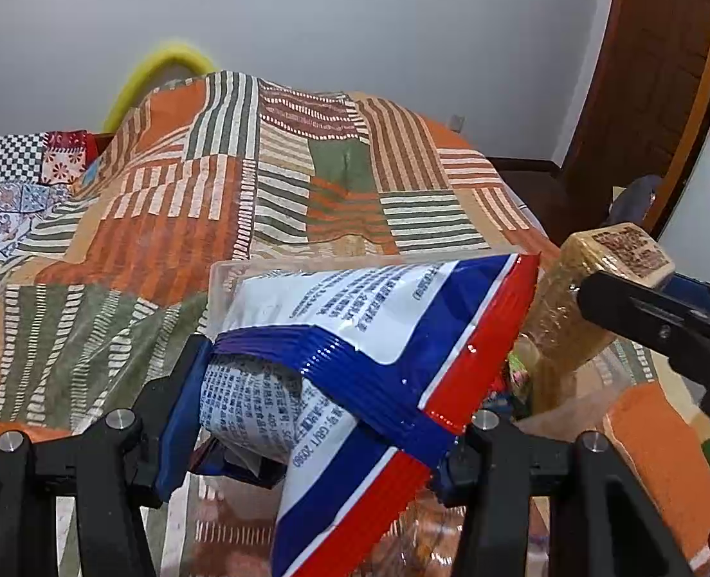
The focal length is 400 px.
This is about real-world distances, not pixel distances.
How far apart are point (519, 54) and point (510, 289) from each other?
79.89 inches

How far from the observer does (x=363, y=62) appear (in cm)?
138.8

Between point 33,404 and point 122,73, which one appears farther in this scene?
point 122,73

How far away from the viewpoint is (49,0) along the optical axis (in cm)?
75.1

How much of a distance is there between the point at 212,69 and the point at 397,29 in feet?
2.448

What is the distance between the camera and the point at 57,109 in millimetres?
1040

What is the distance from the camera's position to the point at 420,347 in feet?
0.250

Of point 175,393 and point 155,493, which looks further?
point 175,393

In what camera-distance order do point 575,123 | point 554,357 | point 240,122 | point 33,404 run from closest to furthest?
point 554,357
point 33,404
point 240,122
point 575,123

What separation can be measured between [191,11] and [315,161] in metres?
1.005

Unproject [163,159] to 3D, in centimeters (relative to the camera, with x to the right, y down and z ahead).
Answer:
(-25.8, -17.1, 46.9)

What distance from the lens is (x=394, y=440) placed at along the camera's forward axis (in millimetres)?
68

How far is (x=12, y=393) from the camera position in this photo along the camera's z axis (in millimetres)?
213

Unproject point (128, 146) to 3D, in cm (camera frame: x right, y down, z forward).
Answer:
(-38.5, -23.8, 56.6)

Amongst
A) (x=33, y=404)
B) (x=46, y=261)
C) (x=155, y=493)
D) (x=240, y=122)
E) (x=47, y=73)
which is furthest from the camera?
(x=47, y=73)

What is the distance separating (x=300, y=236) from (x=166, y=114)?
34.4 centimetres

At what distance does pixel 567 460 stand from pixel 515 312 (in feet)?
0.121

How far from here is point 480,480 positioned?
0.069 metres

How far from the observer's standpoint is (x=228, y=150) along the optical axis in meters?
0.477

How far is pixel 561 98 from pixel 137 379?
2381mm

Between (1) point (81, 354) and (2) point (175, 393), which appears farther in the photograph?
(1) point (81, 354)

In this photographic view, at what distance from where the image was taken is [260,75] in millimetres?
1287

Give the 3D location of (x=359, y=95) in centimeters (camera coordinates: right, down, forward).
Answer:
(1.8, -39.5, 74.7)
